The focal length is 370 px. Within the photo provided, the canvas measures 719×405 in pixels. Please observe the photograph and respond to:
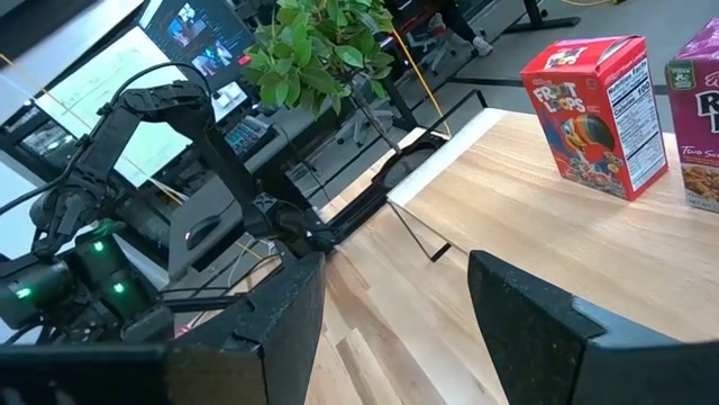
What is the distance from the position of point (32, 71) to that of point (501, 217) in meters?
3.826

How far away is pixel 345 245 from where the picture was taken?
0.763 meters

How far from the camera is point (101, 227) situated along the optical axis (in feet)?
1.571

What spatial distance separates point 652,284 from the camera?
241 millimetres

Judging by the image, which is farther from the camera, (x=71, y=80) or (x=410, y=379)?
(x=71, y=80)

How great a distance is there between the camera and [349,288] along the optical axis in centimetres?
65.4

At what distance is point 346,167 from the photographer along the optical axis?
128.59 inches

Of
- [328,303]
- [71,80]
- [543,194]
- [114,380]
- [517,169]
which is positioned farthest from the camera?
[71,80]

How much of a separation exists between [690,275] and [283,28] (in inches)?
19.70

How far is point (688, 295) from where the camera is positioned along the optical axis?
226 millimetres

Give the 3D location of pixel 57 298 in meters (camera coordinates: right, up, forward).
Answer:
(-0.368, -0.114, 0.429)

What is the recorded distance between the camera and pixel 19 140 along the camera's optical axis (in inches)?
116.07

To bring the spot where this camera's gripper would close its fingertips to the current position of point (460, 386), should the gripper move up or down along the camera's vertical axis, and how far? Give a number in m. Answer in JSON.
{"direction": "down", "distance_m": 0.192}

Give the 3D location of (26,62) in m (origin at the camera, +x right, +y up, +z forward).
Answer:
(-2.628, 1.082, 2.789)

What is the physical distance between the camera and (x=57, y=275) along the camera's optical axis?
0.429 metres

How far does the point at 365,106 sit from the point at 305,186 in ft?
9.555

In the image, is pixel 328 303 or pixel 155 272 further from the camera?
pixel 155 272

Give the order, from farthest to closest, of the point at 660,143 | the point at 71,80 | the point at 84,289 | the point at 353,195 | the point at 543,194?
the point at 71,80 > the point at 353,195 > the point at 84,289 > the point at 543,194 > the point at 660,143

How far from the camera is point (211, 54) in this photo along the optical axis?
116.1 centimetres

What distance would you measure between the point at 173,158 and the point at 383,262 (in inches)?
118.56

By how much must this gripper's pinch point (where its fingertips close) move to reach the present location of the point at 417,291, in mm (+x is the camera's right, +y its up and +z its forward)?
(67, -117, 448)

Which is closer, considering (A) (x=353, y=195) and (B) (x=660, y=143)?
(B) (x=660, y=143)

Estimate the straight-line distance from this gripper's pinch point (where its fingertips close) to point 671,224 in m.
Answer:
0.261

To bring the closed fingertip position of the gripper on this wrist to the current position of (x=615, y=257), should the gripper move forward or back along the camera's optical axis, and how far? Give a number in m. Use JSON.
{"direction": "forward", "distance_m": 0.159}

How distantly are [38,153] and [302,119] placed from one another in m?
3.190

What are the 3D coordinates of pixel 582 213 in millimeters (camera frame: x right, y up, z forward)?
(186, -9, 312)

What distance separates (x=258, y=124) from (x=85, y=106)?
8.478ft
